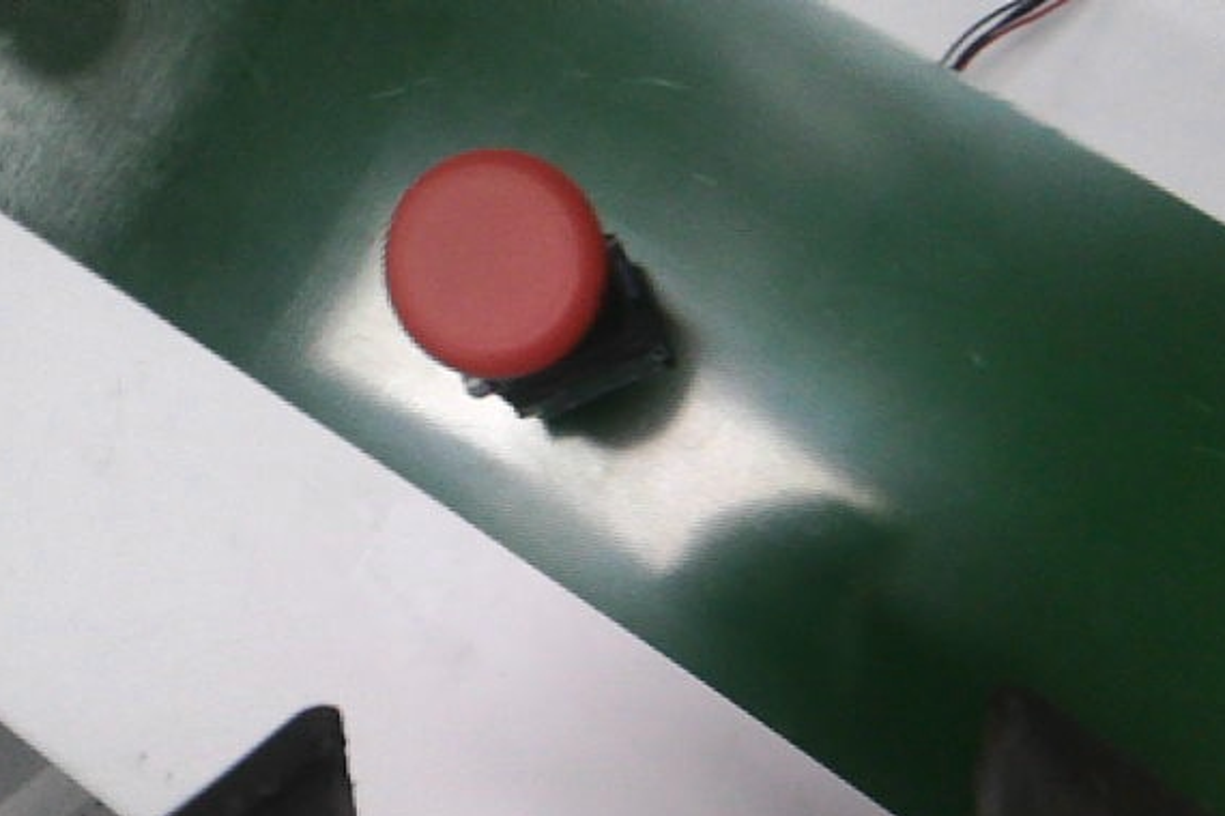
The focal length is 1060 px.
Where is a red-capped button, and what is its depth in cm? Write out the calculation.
Location: (497, 267)
Opposite edges: (496, 151), (496, 376)
Size in the image = 376 - 151 = 225 px
Real size ≈ 3.1 cm
Distance from the camera = focal length * real size / size in the image = 1060 * 3.1 / 225 = 14.6 cm
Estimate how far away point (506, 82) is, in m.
0.254
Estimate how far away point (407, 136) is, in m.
0.256
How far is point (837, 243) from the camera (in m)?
0.242
